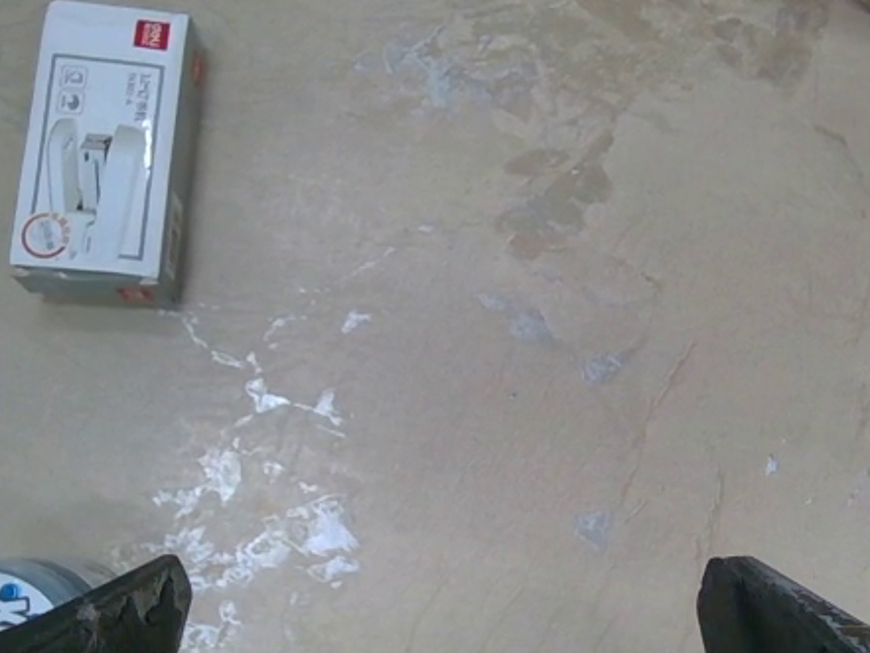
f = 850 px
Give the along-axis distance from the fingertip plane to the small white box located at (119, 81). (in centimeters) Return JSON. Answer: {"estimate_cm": 23.3}
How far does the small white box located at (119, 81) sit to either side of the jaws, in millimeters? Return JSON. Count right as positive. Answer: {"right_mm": -139}
